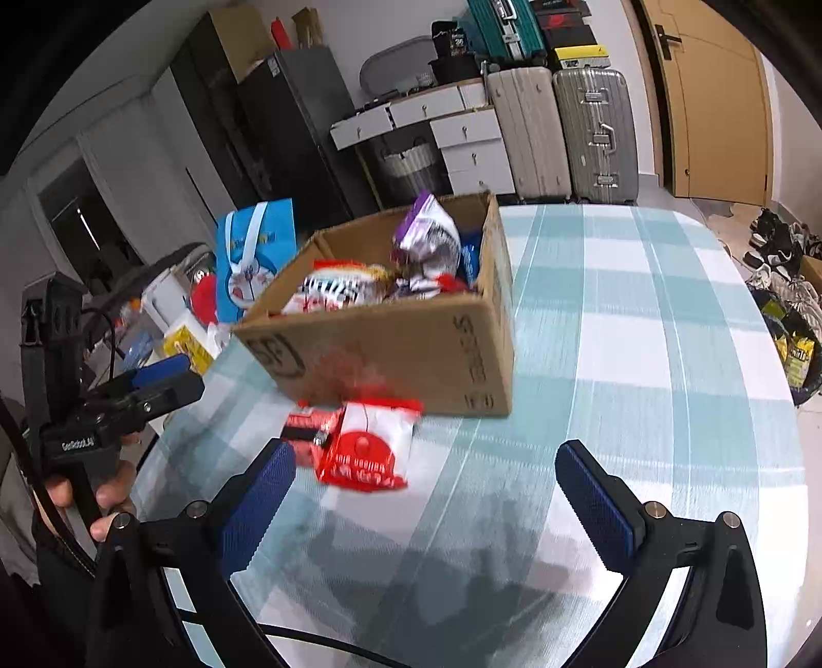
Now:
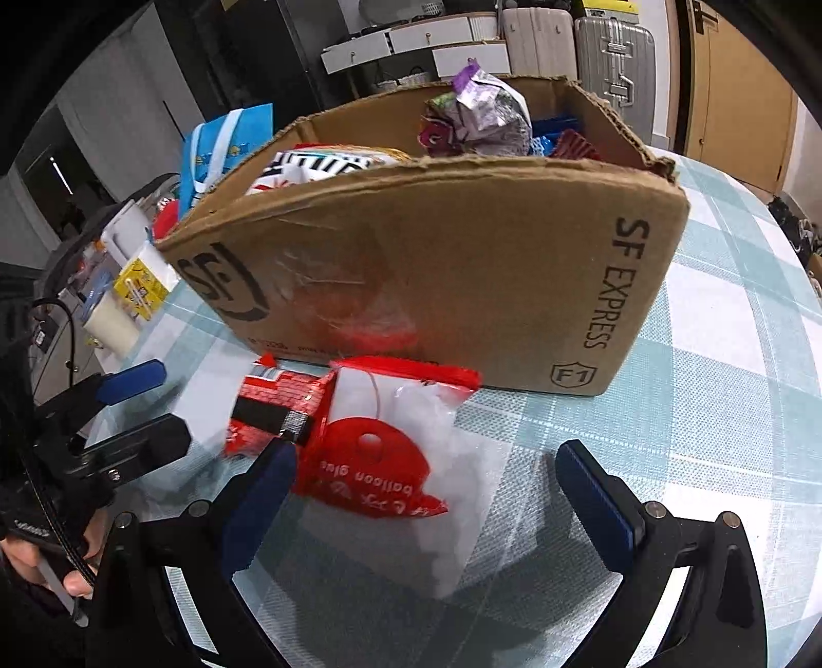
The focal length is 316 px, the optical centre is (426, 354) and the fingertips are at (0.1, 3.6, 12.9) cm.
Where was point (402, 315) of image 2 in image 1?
[379, 374]
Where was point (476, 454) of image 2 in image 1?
[429, 453]
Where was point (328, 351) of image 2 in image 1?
[341, 395]
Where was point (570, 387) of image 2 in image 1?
[484, 410]
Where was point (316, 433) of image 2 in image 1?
[333, 442]
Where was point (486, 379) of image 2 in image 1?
[430, 407]
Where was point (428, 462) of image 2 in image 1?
[393, 453]
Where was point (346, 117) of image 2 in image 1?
[348, 234]
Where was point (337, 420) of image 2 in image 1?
[344, 433]
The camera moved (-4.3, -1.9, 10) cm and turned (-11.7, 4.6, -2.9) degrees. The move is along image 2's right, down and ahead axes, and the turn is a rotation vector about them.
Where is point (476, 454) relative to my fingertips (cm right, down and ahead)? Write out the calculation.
Same point in image 1: (429, 453)
Lens distortion: small
Corrected for the turn = (429, 453) rotated by (11.7, -4.6, 2.9) degrees = (401, 385)
Disparity in x = 401 - 476 = -75 px
Pixels from centre = 401 - 426 = -25 px
Depth = (focal length × move right - pixels from centre × move ahead) / disparity = (316 × (-4.3) - (-25) × 10) / (-75) = (-1358.8 - (-250)) / (-75) = -1108.8 / (-75) = 14.8 cm
Right of the camera ≈ 2.5 cm
Down from the camera ≈ 4.9 cm
From the fingertips = (right, down, depth) - fingertips = (2.5, 4.9, 14.8) - (0.1, 3.6, 12.9) = (2.4, 1.3, 1.9) cm
Between the fingers? maybe
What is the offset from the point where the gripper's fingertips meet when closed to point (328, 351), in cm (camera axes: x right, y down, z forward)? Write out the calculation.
Same point in image 1: (341, 395)
Lens distortion: too large to triangulate
Estimated depth ≈ 16.0 cm
Right of the camera = (x - centre x) × depth / focal length = (328 - 426) × 16.0 / 316 = -5.0 cm
Down from the camera = (y - centre y) × depth / focal length = (351 - 354) × 16.0 / 316 = -0.2 cm
From the fingertips = (right, down, depth) - fingertips = (-5.0, -0.2, 16.0) - (0.1, 3.6, 12.9) = (-5.1, -3.8, 3.1) cm
Between the fingers? no
